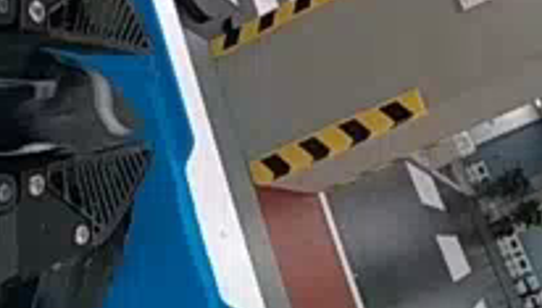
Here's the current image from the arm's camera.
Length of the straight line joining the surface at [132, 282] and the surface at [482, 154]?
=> 11.20 metres.
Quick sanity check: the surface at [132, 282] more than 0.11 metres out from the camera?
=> Yes.
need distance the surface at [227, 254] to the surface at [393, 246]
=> 4.18 metres.
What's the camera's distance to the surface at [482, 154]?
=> 10.69 metres.
